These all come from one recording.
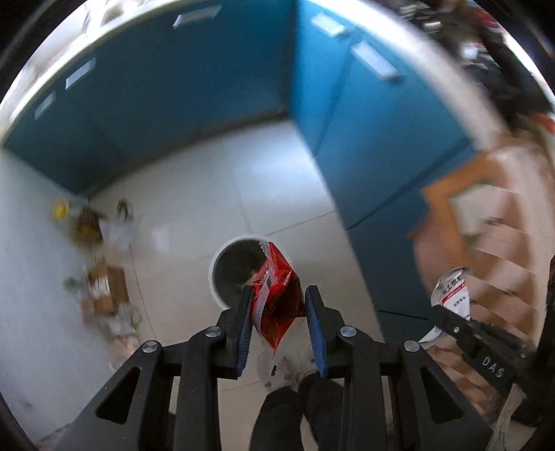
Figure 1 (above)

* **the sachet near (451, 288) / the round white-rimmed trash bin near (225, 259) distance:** 55.7 centimeters.
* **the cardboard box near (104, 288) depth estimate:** 61.4 centimeters.
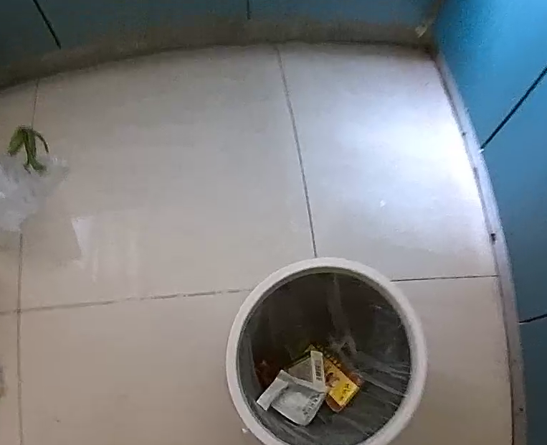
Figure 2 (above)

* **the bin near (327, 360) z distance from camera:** 60.6 centimeters.
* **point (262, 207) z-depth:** 78.1 centimeters.
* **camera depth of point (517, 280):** 67.0 centimeters.
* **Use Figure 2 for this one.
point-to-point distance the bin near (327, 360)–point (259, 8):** 66.5 centimeters.
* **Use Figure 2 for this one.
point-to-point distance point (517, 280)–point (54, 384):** 82.7 centimeters.
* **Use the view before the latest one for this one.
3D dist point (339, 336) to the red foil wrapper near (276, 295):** 4.2 centimeters.
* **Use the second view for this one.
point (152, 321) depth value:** 69.4 centimeters.
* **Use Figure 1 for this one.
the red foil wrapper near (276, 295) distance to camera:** 10.7 centimeters.
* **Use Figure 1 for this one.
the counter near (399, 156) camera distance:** 35.1 centimeters.
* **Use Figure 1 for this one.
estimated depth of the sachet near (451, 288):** 14.1 centimeters.
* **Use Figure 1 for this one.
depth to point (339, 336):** 7.4 centimeters.
